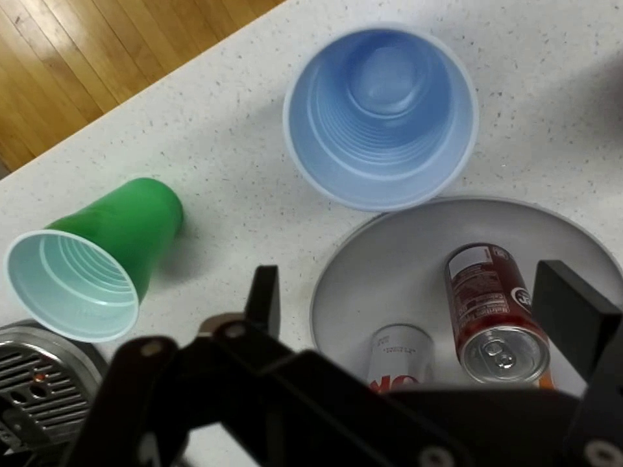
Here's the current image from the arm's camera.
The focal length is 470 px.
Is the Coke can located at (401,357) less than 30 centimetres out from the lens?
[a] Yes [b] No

b

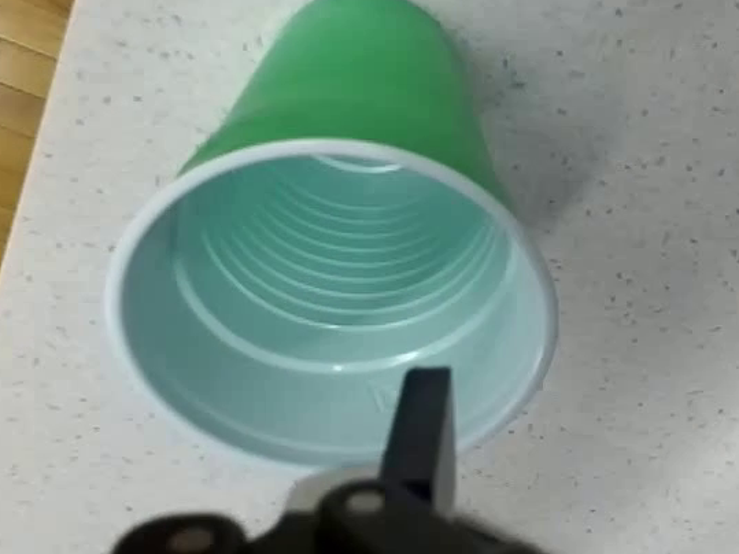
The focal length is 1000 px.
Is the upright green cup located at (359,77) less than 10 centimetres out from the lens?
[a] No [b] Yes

a

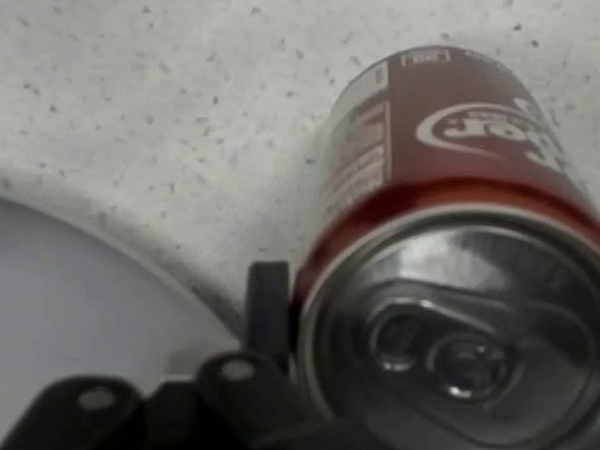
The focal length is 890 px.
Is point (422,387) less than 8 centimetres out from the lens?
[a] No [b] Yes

a

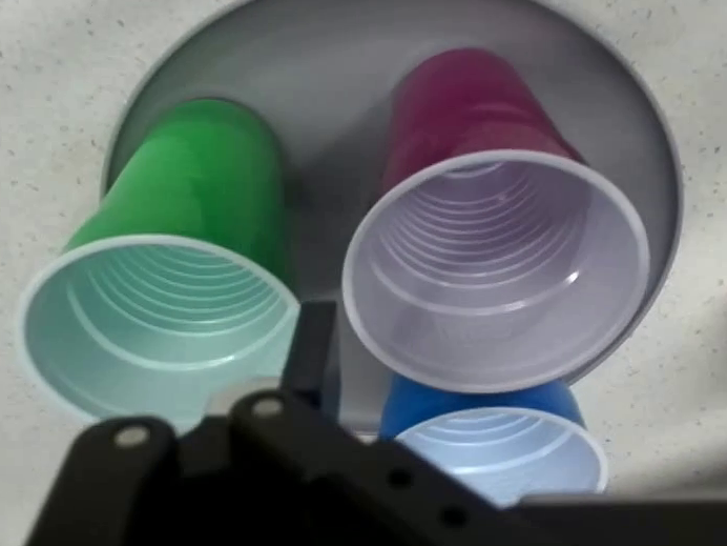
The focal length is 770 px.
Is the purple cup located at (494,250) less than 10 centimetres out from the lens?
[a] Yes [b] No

b

